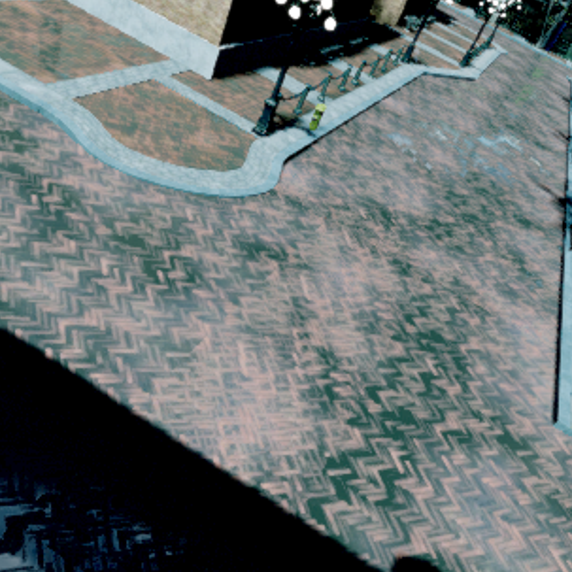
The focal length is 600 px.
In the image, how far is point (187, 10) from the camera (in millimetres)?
16449

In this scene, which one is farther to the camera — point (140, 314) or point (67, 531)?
point (140, 314)

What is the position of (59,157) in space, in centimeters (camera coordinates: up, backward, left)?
(232, -1116, 412)

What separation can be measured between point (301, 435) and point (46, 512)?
10.9 ft

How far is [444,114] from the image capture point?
24128mm

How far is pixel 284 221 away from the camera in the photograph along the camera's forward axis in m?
12.4

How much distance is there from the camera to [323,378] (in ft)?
29.6

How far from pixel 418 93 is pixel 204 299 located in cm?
1883

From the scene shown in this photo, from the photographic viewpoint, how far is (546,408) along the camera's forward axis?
10.6 m

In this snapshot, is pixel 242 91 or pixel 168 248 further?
pixel 242 91

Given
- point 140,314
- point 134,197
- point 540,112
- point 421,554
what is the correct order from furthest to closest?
point 540,112 → point 134,197 → point 140,314 → point 421,554

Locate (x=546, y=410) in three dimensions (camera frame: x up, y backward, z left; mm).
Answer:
(-2216, -10550, -4606)

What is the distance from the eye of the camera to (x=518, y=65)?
138 feet

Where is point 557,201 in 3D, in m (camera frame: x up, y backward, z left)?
(2.85, -20.71, -9.26)

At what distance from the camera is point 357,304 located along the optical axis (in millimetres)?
10978

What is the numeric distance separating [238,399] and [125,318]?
1992 mm

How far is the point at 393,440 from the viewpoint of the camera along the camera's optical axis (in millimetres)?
8523

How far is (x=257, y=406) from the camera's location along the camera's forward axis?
8.07 metres

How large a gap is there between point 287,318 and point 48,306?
3.69 metres

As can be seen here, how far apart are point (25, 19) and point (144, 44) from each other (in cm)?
311

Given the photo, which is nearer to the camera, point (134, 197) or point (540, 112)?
point (134, 197)

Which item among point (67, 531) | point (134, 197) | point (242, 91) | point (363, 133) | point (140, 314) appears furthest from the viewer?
point (363, 133)

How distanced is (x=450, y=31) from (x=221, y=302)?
3814 cm
